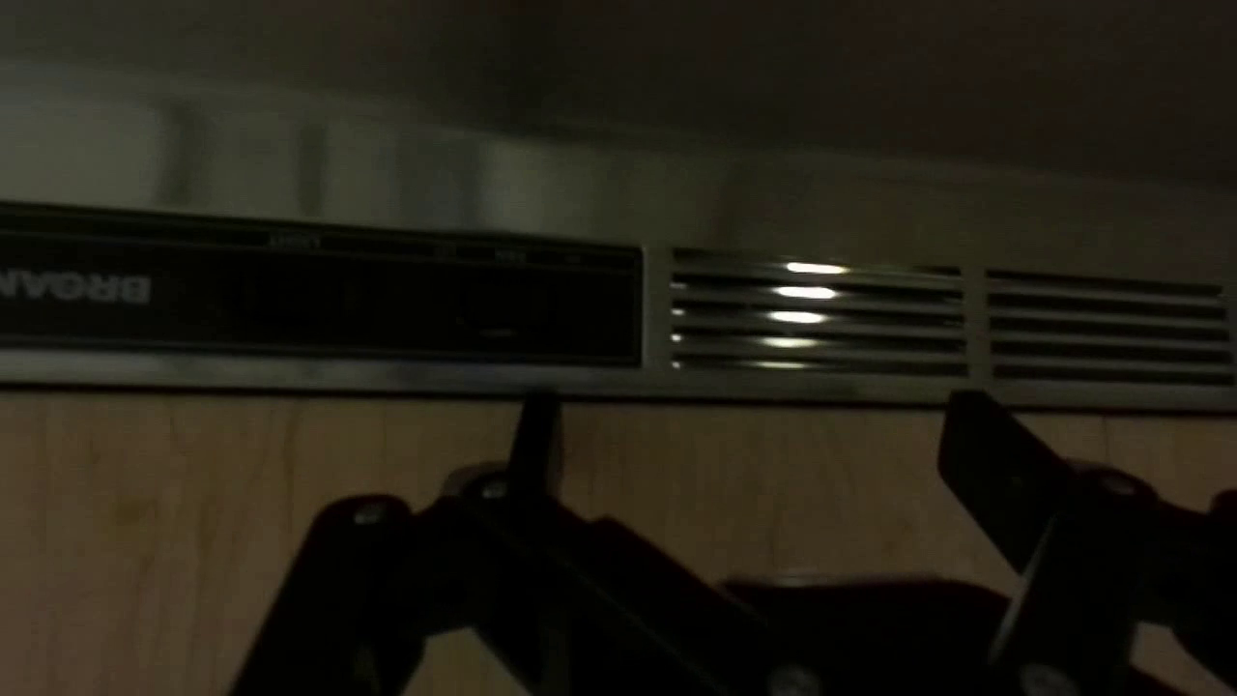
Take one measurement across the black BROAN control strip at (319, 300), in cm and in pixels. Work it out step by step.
Physical span ≈ 2.8 cm
Endpoints: (317, 354), (322, 226)
Apparent span = √((322 − 317)² + (354 − 226)²) = 128 px
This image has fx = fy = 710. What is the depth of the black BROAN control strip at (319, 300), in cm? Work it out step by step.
Distance = focal length × physical span / apparent span = 710 × 2.8 / 128 = 15.5 cm
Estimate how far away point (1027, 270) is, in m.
0.194
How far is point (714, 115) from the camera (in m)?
0.170
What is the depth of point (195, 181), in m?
0.152
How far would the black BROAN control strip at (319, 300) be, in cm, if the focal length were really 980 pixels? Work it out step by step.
Distance = focal length × physical span / apparent span = 980 × 2.8 / 128 = 21.4 cm
